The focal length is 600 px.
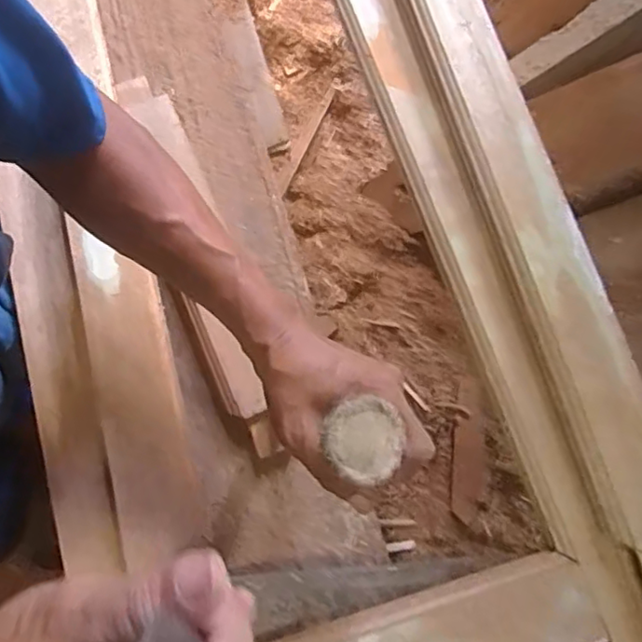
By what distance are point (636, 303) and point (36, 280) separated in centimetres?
77.3

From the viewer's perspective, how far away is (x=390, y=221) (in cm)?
113.6

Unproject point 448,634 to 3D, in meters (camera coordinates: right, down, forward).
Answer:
(0.096, 0.249, 0.564)

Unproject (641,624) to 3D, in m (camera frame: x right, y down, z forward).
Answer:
(0.255, 0.241, 0.591)

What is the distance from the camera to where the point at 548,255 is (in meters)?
0.604

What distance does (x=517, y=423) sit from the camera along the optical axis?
624 millimetres

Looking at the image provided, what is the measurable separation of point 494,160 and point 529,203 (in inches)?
2.12

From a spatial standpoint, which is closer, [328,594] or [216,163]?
[328,594]

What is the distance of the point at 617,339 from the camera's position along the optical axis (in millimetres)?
604

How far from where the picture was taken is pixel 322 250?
3.871 feet

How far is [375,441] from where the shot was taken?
376 millimetres

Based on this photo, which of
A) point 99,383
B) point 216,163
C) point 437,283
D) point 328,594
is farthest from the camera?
point 437,283

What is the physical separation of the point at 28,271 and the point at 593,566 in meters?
0.571

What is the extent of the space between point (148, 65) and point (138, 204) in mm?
377

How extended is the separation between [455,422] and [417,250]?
302 mm

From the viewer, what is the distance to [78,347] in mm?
544

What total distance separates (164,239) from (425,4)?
0.440 m

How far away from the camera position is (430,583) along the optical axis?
1.941 ft

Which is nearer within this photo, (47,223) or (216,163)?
(47,223)

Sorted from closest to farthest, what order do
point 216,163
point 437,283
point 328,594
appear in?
point 328,594 < point 216,163 < point 437,283

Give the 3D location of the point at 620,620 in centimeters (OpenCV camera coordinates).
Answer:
(24.0, 24.0, 59.4)

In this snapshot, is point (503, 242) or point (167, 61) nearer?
point (503, 242)

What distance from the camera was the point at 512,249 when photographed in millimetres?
607
